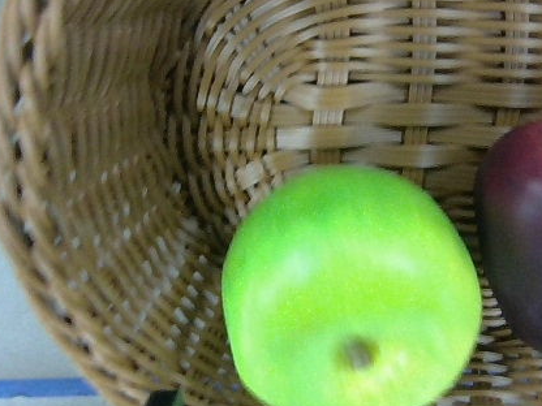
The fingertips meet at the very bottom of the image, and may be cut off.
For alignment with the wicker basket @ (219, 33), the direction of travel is left.
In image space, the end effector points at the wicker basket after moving up.
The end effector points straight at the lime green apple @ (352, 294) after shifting 0.3 cm left and 2.6 cm up.
